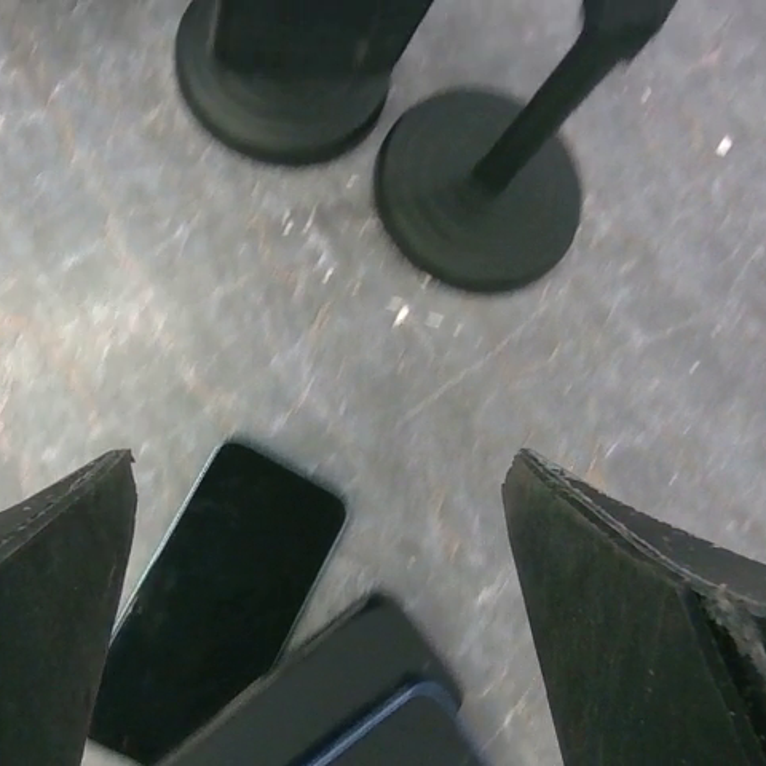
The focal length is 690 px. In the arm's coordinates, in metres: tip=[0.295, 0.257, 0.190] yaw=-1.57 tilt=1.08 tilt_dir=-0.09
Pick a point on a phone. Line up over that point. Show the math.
Phone: at (233, 570)
Where the gripper would land: (258, 491)
Offset right in the image ≈ -0.010 m
Offset up in the image ≈ -0.035 m
Image right, in the arm's axes = (cos(yaw), sin(yaw)) = (cos(-1.57), sin(-1.57)) = (0.001, -1.000)
Image up, in the arm's axes = (-sin(yaw), cos(yaw)) = (1.000, 0.001)
Move = offset right · image right + offset up · image up = -0.010 · (0.001, -1.000) + (-0.035) · (1.000, 0.001) = (-0.035, 0.010) m
Goal = tip + move = (0.295, 0.257) + (-0.035, 0.010) = (0.260, 0.267) m
Length of the move = √((-0.035)² + 0.010²) = 0.036 m
Already lined up (within 0.02 m)? 0.036 ≥ 0.02, so no
